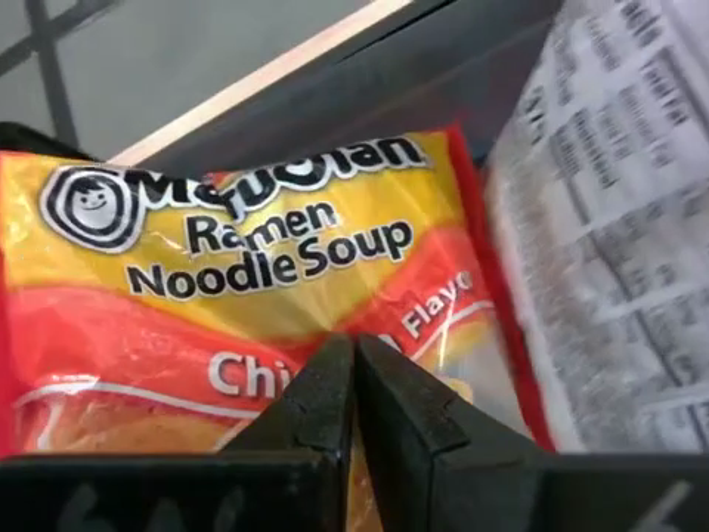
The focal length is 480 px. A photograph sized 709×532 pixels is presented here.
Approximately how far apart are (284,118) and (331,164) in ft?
0.241

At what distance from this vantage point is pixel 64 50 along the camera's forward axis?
49.61 inches

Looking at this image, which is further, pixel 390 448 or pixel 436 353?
pixel 436 353

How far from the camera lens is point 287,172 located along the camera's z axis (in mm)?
126

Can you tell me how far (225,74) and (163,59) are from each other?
0.191m

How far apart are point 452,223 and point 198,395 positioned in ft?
0.246

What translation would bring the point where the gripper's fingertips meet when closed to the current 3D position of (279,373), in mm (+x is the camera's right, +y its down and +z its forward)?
(-18, 5, 1)

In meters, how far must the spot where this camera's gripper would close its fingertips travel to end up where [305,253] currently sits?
0.028

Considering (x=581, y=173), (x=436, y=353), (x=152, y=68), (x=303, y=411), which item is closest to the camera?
(x=303, y=411)

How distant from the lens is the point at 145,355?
107 millimetres

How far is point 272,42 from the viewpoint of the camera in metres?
1.119

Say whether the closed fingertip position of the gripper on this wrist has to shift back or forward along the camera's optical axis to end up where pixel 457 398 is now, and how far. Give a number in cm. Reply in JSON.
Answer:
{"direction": "back", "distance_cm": 3.5}

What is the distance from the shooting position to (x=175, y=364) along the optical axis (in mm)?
108

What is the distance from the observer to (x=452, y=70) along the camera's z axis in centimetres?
18.0

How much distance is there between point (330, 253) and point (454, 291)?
32mm

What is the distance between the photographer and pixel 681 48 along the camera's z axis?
0.237 ft

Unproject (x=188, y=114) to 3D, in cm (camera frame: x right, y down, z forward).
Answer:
(-7.4, -6.7, 20.6)

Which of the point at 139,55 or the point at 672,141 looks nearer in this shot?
the point at 672,141

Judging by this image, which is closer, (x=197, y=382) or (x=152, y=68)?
(x=197, y=382)

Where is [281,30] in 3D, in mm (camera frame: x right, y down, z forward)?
(-174, -556, 1117)

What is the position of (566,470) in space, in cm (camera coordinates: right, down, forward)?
(1.5, 1.5, 3.6)

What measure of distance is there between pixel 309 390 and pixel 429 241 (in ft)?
0.197

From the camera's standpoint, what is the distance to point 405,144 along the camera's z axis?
0.132 meters

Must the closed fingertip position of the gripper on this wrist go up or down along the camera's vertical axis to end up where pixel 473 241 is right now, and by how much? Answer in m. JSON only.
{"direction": "up", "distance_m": 0.026}

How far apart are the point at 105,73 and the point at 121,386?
4.538 ft

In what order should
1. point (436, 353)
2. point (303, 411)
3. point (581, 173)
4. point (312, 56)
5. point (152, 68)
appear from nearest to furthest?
point (303, 411)
point (581, 173)
point (436, 353)
point (312, 56)
point (152, 68)

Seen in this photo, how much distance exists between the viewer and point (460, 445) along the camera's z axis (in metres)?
0.060
